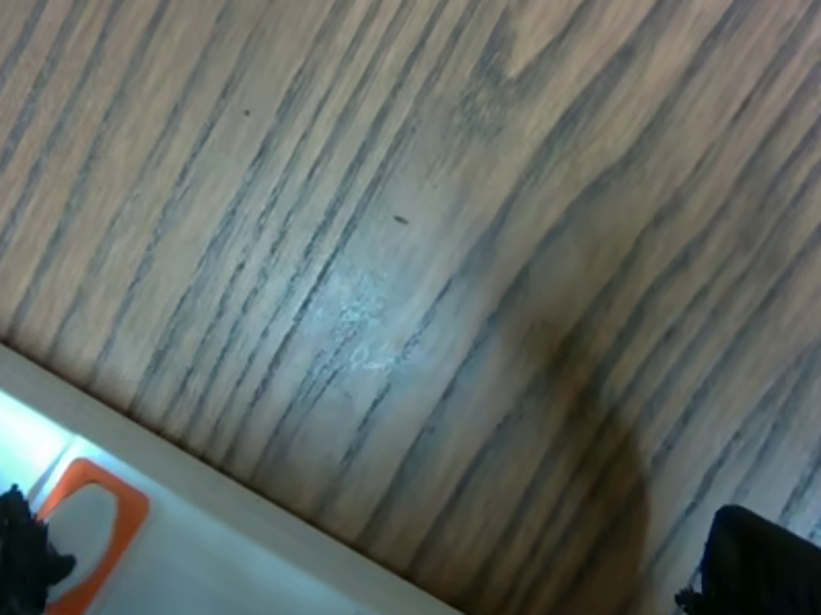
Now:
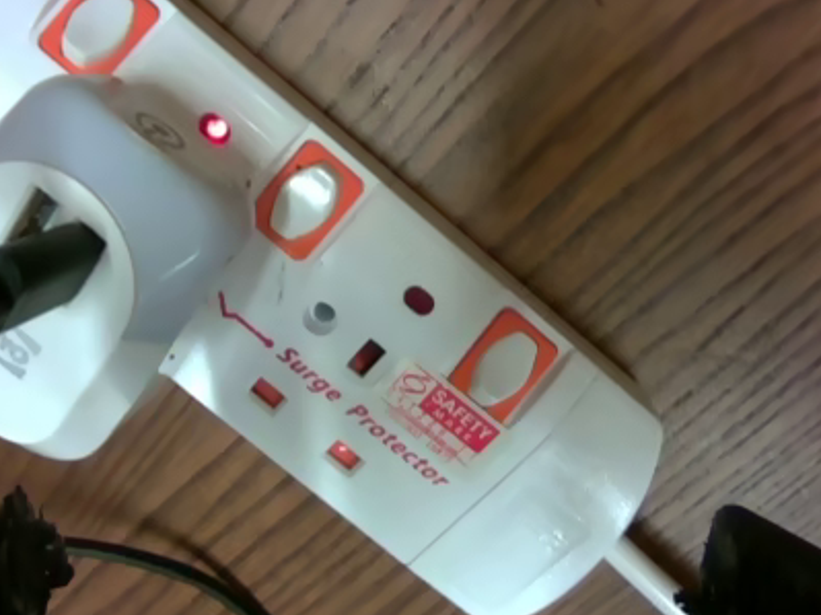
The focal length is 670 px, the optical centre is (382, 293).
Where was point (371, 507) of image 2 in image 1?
out of view
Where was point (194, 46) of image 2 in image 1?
out of view
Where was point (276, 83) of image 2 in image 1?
[49, 394]
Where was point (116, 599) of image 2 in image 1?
out of view
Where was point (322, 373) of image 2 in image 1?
out of view
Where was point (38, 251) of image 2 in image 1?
out of view
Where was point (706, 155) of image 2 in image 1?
[585, 361]
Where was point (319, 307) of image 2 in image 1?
out of view
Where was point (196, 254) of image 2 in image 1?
out of view
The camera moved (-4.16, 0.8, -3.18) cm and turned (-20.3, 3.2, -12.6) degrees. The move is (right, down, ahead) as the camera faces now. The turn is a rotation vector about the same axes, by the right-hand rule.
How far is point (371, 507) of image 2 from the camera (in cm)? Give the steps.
Match in image 1: out of view, so can't triangulate
Estimated depth: about 15.3 cm
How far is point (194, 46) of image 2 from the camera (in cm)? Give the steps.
Match in image 1: out of view, so can't triangulate
Estimated depth: about 13.6 cm
